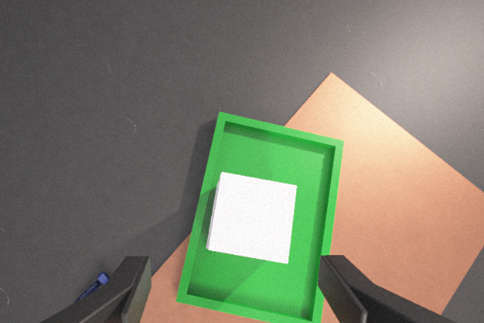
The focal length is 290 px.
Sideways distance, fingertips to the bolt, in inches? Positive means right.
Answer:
-4.2
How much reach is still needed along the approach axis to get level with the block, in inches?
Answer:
3.6
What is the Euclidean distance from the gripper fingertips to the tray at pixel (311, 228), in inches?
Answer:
6.7
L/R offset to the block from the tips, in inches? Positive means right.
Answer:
0.8
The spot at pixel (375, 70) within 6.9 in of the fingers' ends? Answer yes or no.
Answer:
no
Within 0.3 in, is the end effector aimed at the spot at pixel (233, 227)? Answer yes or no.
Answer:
no
